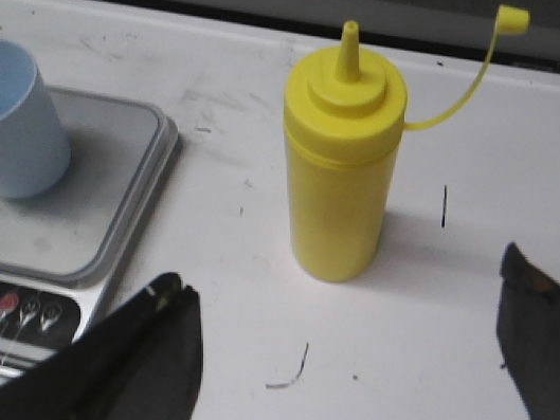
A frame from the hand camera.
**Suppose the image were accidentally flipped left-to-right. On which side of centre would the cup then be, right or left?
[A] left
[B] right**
B

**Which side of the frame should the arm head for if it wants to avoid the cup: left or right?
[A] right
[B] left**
A

